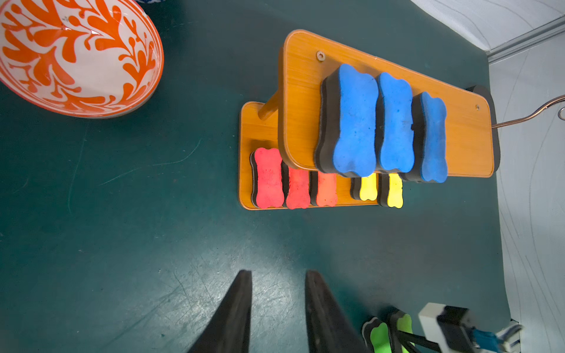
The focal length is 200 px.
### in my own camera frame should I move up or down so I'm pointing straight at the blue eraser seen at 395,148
Go up.

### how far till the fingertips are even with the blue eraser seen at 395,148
Still 0.074 meters.

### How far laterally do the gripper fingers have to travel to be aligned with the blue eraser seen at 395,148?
Best guess: 0.085 meters to the right.

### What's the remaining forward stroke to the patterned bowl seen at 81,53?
0.154 meters more.

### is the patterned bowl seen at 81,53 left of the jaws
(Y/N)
Y

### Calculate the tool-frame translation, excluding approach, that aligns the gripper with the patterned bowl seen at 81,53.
The gripper should go 0.190 meters to the left and 0.097 meters up.

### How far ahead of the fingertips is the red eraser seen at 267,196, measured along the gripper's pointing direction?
Approx. 0.141 meters.

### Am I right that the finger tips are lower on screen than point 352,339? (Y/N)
N.

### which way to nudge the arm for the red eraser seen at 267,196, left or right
Left, that's it.

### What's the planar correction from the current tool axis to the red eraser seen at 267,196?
In the gripper frame, pointing the fingers straight at the red eraser seen at 267,196 calls for a shift of 0.014 meters to the left and 0.048 meters down.

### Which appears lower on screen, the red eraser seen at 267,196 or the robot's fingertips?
The robot's fingertips are lower in the photo.

